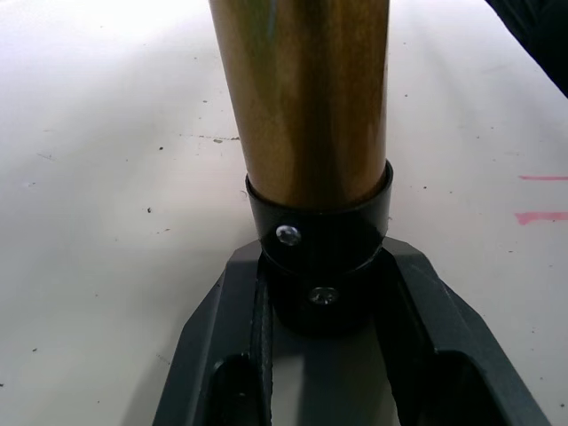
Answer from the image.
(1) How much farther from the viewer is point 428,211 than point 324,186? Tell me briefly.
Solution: Point 428,211 is 5 cm farther back.
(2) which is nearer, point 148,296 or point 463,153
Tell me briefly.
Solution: Should be point 148,296.
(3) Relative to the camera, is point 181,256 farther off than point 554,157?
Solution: no
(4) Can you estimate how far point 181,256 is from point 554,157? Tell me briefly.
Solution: I'd say 14 cm.
